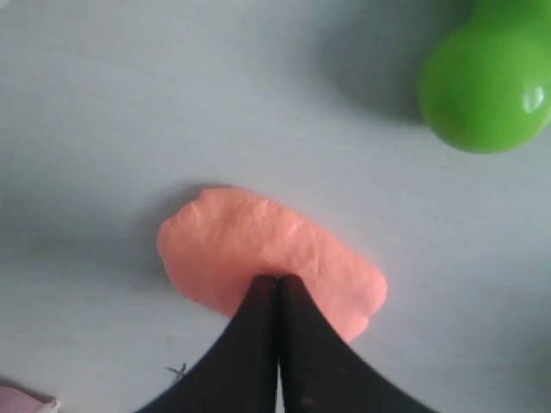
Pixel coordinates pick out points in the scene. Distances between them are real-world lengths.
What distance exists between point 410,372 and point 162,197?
0.10 m

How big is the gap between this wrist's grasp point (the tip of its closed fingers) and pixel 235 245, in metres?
0.02

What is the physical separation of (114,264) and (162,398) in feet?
0.26

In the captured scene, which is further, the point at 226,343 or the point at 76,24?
the point at 76,24

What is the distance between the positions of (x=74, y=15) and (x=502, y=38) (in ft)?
0.35

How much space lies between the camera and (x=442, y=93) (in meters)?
0.10

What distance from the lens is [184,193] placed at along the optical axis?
12.7 cm

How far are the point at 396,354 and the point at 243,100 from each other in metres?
0.09

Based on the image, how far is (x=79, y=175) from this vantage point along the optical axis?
129 mm

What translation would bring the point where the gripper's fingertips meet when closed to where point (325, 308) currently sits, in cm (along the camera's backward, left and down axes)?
(-0.1, -1.3, 0.0)

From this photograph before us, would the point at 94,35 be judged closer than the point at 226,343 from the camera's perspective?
No

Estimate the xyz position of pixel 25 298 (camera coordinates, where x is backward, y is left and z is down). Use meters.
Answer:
(-0.142, 0.082, 0.036)

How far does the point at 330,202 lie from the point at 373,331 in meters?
0.04

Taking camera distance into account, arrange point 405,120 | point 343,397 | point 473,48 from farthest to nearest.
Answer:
point 405,120 → point 473,48 → point 343,397

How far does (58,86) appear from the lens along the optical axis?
123 millimetres

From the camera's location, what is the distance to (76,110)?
12.4cm

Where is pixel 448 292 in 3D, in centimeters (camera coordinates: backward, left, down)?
(-12.9, -5.3, 3.1)

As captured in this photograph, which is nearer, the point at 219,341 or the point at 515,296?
the point at 219,341

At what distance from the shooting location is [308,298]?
10.2cm

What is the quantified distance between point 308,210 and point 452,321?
2.22 inches

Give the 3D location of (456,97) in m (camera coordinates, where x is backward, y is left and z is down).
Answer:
(-0.092, -0.039, -0.020)

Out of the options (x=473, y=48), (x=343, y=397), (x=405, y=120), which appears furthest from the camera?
(x=405, y=120)

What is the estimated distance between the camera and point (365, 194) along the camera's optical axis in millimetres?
123

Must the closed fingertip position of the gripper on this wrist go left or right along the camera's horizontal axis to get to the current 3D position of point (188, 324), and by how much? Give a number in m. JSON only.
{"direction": "left", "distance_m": 0.030}

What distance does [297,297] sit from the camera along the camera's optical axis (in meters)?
0.10

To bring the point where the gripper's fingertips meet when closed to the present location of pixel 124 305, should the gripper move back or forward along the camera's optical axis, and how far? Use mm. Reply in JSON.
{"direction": "forward", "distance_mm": 19}

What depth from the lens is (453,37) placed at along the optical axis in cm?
9.6
